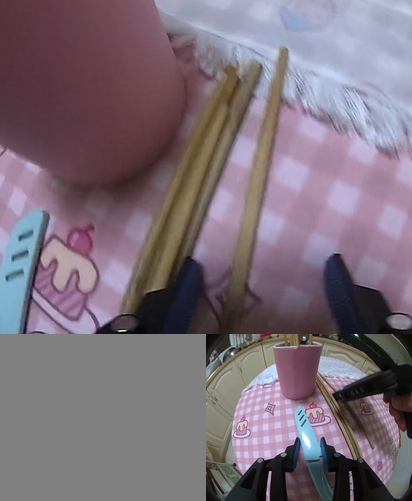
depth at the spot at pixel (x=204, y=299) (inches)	4.8
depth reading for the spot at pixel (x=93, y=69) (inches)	3.2
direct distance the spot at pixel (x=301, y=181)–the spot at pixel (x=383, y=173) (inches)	1.5
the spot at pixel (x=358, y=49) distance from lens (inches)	5.4
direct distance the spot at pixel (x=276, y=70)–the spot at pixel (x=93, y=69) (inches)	3.5
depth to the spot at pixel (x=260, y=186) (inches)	5.1
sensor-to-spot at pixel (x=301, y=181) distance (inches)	5.0
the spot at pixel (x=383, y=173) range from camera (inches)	4.8
